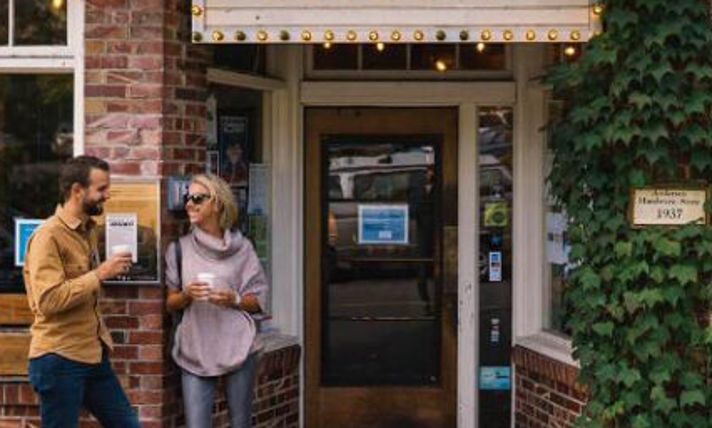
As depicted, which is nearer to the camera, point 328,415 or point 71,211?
point 71,211

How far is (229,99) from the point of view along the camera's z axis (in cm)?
673

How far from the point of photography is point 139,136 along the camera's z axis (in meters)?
5.84

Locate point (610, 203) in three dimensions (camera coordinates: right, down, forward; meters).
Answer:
(1.33, -0.06, 5.69)

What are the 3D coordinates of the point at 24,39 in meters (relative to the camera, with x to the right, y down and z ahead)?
(-1.77, -0.94, 6.06)

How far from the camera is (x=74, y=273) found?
5.31 m

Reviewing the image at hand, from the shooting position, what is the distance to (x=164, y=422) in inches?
233

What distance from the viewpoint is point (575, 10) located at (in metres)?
5.72

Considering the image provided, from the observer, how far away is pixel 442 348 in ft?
23.4

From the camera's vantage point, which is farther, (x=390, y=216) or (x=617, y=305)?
(x=390, y=216)

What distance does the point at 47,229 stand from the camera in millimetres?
5231

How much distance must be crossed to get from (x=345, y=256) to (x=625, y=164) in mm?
2209

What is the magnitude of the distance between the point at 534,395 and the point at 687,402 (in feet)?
4.55

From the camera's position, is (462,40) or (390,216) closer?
(462,40)

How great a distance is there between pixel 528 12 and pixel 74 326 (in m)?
2.75

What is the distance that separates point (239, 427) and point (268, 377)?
116 centimetres

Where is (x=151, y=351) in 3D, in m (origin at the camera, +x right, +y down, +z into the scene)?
(-1.06, 0.71, 5.87)

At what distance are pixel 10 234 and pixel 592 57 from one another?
10.7 ft

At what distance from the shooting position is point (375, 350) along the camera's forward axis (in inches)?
284

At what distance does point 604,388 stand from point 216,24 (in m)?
2.77

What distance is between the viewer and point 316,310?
23.6 ft
